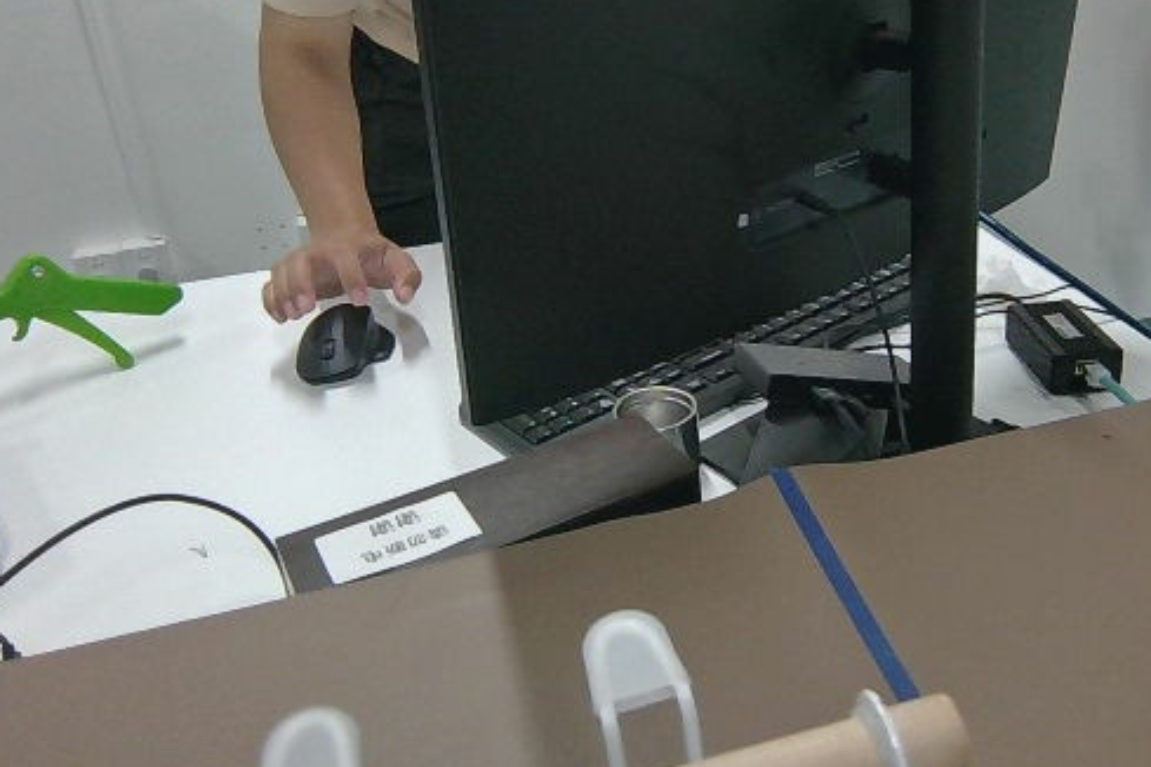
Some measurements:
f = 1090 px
Query: To tow the computer mouse located at (x=344, y=337) toward the nearer side edge of the picture, do you pull it left?
Result: yes
Query: If I push the computer mouse located at (x=344, y=337) from its left side, will it move away from the centre or toward the centre of the photo?
Result: toward the centre
